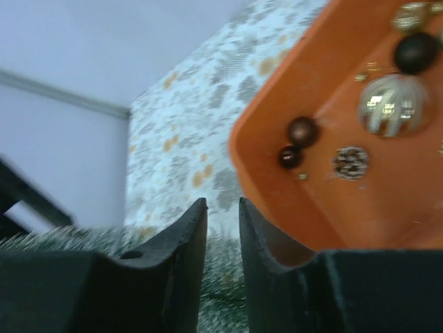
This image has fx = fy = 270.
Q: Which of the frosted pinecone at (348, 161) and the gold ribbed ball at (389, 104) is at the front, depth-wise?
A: gold ribbed ball
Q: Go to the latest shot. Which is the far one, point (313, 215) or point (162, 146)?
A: point (162, 146)
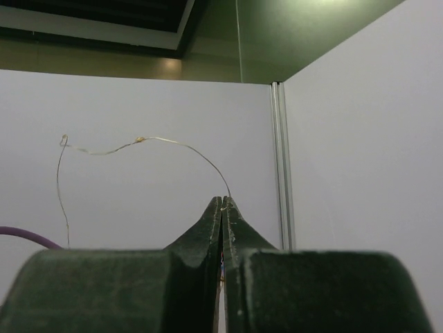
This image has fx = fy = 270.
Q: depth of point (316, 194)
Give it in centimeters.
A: 63.2
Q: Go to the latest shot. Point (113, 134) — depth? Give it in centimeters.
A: 64.2
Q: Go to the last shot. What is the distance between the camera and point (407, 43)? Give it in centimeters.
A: 43.5
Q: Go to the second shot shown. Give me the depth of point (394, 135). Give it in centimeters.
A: 45.4
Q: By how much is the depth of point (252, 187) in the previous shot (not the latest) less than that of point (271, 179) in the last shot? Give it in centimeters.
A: 37.2
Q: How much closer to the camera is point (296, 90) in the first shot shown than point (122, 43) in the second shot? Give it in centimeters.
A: 170.0
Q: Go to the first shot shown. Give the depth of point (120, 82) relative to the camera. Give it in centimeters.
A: 88.0
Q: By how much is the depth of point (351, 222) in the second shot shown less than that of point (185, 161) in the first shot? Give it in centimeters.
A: 15.2
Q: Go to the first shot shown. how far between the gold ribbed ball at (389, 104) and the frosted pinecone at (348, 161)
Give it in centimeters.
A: 8.4
